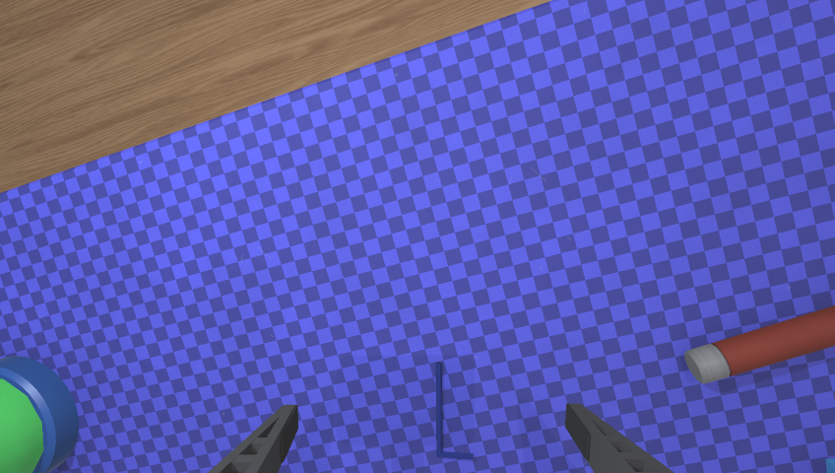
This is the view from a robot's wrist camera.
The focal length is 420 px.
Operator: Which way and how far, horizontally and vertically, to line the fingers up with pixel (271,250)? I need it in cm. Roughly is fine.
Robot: left by 10; up by 4
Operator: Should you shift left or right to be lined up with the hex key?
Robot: right
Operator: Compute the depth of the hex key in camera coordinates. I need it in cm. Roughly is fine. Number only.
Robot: 26
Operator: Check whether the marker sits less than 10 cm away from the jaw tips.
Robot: No
